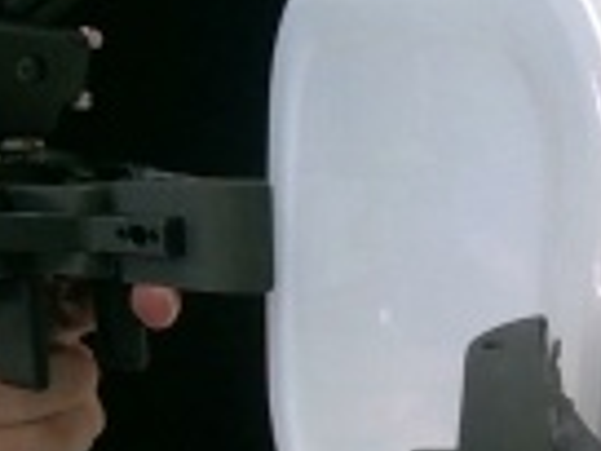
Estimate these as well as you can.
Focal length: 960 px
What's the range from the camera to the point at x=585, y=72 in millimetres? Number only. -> 103
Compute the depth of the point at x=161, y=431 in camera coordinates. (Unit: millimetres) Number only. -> 1209
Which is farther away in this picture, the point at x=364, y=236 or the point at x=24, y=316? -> point at x=24, y=316
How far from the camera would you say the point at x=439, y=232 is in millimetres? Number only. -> 160
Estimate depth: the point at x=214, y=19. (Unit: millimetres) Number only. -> 1202
